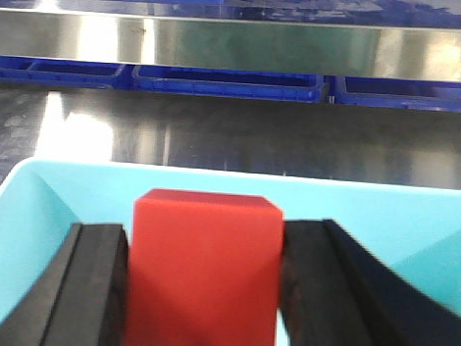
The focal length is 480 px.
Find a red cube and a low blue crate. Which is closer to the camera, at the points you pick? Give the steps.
Red cube: pixel (205, 255), depth: about 10.5 cm
Low blue crate: pixel (146, 74), depth: about 112.7 cm
Comparison: 10.5 < 112.7
Answer: red cube
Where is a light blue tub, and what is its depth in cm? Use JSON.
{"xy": [447, 240], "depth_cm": 31.5}
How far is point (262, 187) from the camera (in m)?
0.31
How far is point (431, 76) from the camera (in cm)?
49.7
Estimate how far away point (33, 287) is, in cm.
8.7
